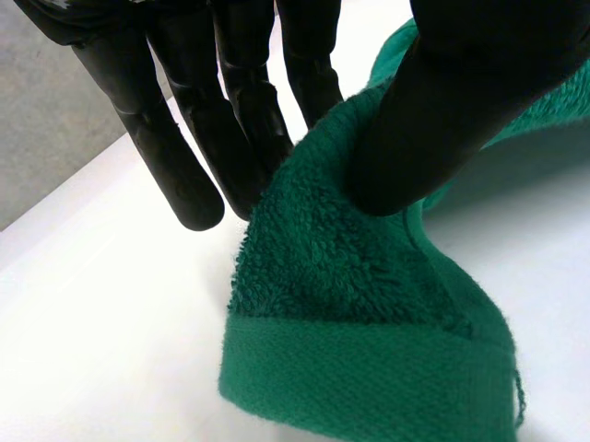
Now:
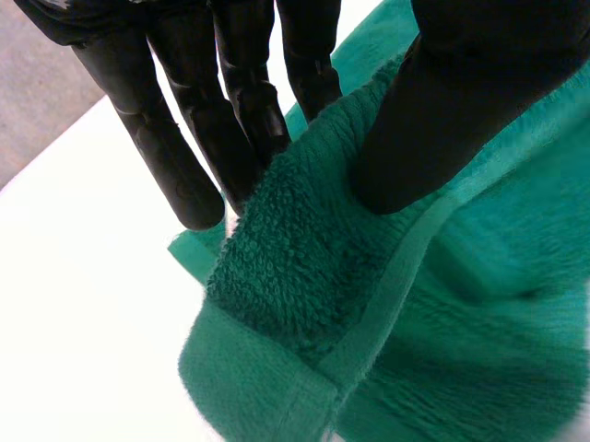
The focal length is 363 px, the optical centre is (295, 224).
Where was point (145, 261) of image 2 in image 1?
[98, 334]
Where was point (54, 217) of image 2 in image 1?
[16, 283]
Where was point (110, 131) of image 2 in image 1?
[84, 195]
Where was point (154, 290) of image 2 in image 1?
[103, 367]
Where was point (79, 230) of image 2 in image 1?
[38, 298]
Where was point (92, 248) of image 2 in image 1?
[48, 318]
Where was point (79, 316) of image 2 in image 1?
[22, 394]
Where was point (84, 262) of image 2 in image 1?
[37, 334]
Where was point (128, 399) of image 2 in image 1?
out of view
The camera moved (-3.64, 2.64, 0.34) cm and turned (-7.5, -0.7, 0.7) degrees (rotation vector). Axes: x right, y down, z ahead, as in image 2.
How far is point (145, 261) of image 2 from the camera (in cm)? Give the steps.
Match in image 1: (98, 334)
Lens distortion: small
Without the rotation = (98, 334) rotated by (7.5, 0.7, -0.7) degrees = (111, 286)
Shift in x = 111 - 145 = -34 px
Pixels from centre = 111 - 295 = -184 px
Depth = (focal length · move right - pixels from centre · move ahead) / shift = (363 · (-3.64) - (-184) · 0.34) / (-34) = (-1321.32 - (-62.56)) / (-34) = -1258.76 / (-34) = 37.0 cm
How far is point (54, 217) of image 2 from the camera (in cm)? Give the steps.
Match in image 1: (16, 283)
Lens distortion: small
Without the rotation = (16, 283) rotated by (7.5, 0.7, -0.7) degrees = (27, 238)
Shift in x = 27 - 54 = -27 px
Pixels from centre = 27 - 295 = -268 px
Depth = (focal length · move right - pixels from centre · move ahead) / shift = (363 · (-3.64) - (-268) · 0.34) / (-27) = (-1321.32 - (-91.12)) / (-27) = -1230.2 / (-27) = 45.6 cm
